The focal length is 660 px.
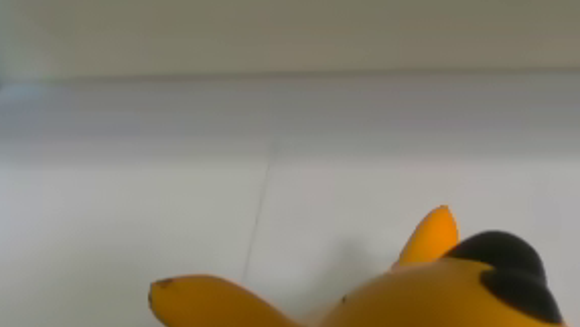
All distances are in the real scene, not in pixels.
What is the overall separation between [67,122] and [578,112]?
0.239 m

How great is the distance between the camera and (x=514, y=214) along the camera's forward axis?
0.819 feet

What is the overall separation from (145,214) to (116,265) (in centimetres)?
2.6

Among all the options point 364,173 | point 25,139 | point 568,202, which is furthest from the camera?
point 25,139

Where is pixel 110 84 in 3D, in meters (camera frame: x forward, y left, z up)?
(0.352, 0.088, 0.038)

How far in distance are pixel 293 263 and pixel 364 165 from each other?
2.20 inches

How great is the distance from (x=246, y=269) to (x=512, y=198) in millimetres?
109

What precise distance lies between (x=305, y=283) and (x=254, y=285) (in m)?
0.019

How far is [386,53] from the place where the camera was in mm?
316

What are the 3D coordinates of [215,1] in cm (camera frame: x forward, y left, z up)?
(31.2, 3.1, 7.2)

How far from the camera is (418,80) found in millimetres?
314

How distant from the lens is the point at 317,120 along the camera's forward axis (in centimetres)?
30.7

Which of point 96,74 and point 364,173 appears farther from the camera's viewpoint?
point 96,74

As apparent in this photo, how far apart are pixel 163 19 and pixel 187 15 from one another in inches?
0.49

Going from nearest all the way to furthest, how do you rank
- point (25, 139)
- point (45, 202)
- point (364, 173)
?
1. point (364, 173)
2. point (45, 202)
3. point (25, 139)

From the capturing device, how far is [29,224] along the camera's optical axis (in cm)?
29.5

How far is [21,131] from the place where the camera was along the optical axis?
0.339 metres

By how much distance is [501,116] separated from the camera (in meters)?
0.288

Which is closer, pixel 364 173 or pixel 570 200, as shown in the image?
pixel 570 200

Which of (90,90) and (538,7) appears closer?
(538,7)

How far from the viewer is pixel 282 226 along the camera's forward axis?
0.267 m

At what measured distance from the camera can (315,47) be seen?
0.321 meters

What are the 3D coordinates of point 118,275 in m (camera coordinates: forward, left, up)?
(0.266, 0.066, -0.044)
